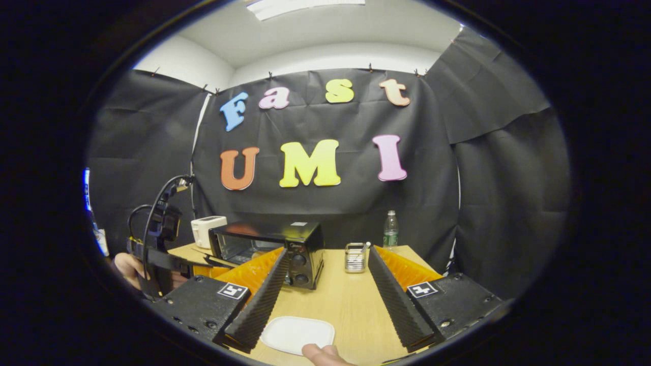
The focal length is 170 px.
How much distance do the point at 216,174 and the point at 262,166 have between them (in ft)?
1.354

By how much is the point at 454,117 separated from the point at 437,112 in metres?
0.170

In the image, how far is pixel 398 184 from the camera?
2.732 feet

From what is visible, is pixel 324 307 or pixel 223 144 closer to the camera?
pixel 324 307

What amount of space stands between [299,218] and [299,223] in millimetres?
318

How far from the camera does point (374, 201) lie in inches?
33.22

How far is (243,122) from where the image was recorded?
1.051 m

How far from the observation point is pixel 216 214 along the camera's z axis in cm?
96.5

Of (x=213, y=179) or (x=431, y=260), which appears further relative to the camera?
(x=213, y=179)

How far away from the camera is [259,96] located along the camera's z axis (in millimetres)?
1073

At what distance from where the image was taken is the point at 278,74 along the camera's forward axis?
1.124 meters

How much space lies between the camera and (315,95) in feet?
3.309

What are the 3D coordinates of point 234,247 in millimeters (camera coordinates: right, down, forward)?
(-336, 250, 484)

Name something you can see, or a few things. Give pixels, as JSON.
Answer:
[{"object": "white plate", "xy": [295, 333]}, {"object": "glass jar", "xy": [354, 257]}]

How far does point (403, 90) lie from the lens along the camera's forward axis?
91.9 centimetres

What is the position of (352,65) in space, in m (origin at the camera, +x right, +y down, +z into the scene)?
(0.225, -1.212, 1.041)

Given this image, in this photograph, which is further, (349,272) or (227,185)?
(227,185)

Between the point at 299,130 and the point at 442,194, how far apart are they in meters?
0.971
